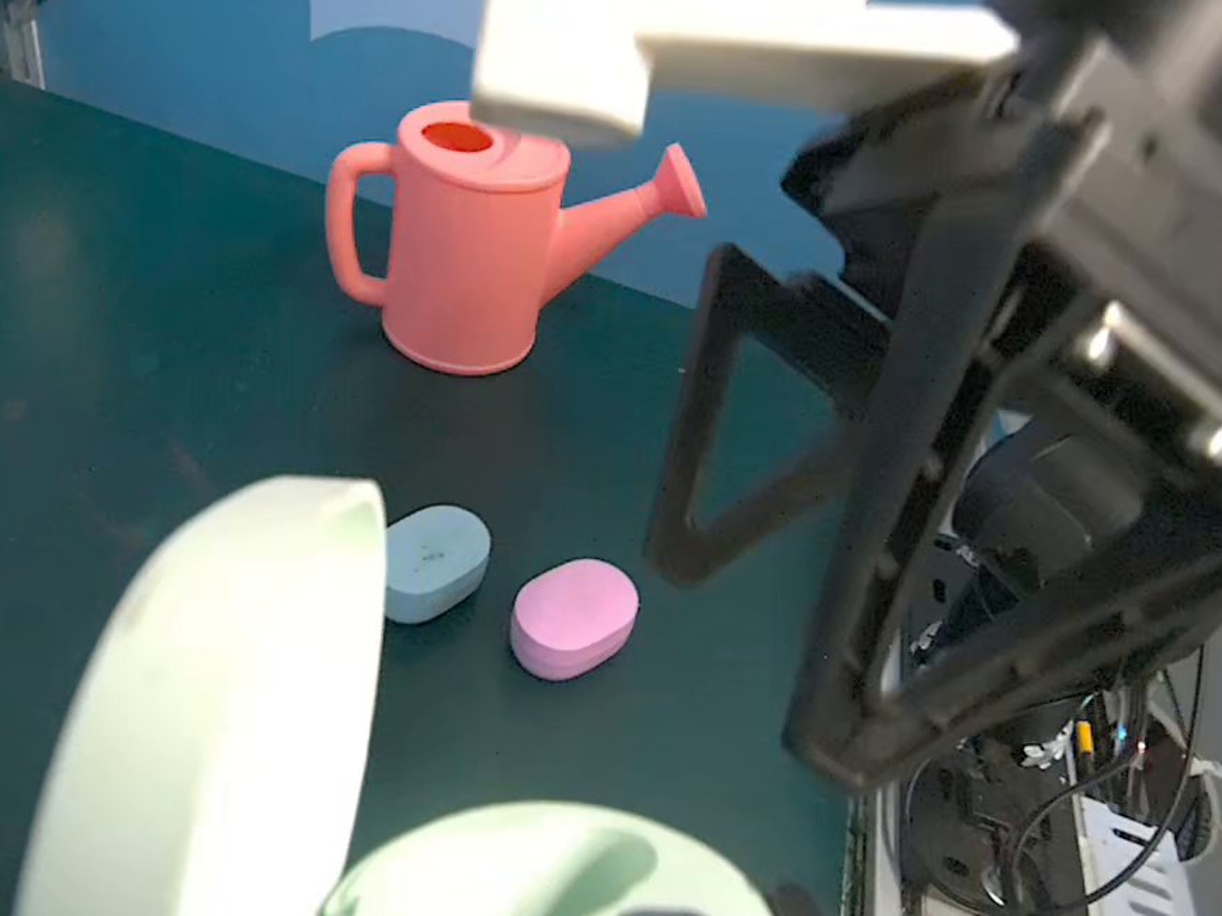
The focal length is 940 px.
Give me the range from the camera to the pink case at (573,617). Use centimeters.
about 39.9 cm

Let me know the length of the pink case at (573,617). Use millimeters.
about 60 mm

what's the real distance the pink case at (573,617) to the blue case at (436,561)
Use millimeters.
about 62 mm

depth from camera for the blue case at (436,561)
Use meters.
about 0.403 m

